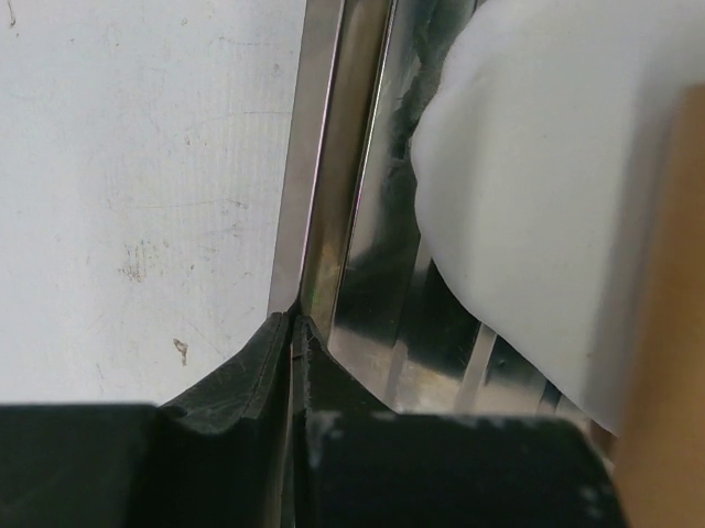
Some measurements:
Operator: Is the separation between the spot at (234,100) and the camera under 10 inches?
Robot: yes
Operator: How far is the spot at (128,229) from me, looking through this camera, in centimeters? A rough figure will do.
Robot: 18 centimeters
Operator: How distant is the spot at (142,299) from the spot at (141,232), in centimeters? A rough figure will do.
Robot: 3 centimeters
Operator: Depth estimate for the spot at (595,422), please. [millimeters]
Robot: 131 millimeters
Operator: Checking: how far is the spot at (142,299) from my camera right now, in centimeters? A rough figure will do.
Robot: 18 centimeters
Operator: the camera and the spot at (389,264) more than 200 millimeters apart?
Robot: no
